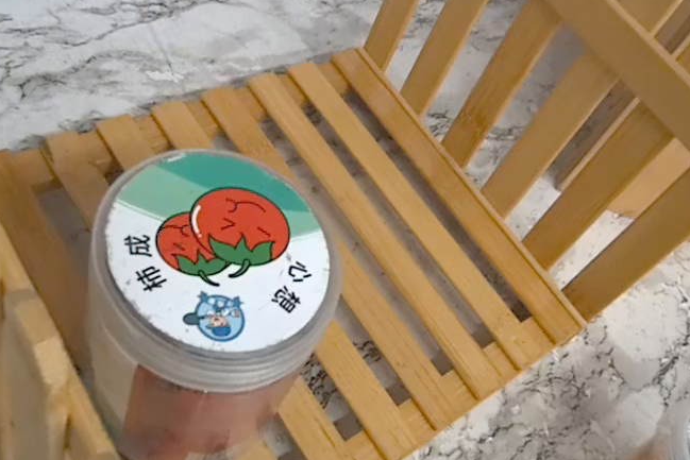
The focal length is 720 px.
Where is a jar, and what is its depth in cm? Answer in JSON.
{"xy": [216, 266], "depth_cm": 22.8}
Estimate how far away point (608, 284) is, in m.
0.366
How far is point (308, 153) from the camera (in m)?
0.394
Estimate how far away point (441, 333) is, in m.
0.353
